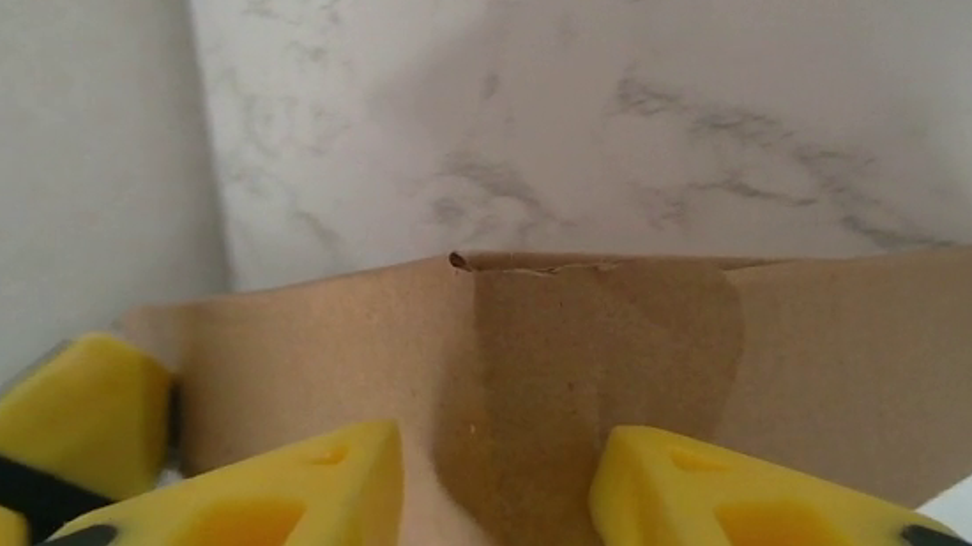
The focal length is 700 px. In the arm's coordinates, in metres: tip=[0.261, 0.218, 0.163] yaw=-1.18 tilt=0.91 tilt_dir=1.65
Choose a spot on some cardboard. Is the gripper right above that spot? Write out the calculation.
Cardboard: at (866, 371)
Spot straight below the gripper: (511, 456)
Gap right in the image ≈ 0.011 m
Gap up in the image ≈ -0.009 m, after correcting for the viewing angle (in raw pixels, the point is above the landing spot)
Image right, in the arm's axes = (cos(yaw), sin(yaw)) = (cos(-1.18), sin(-1.18)) = (0.381, -0.925)
Image up, in the arm's axes = (-sin(yaw), cos(yaw)) = (0.925, 0.381)
Move = gap right * image right + gap up * image up = 0.011 * (0.381, -0.925) + (-0.009) * (0.925, 0.381) = (-0.004, -0.014) m
New position = tip + move = (0.261, 0.218) + (-0.004, -0.014) = (0.257, 0.204) m
Length of the move = sqrt((-0.004)^2 + (-0.014)^2) = 0.015 m
Lined up (within 0.02 m)? 0.015 < 0.02, so yes
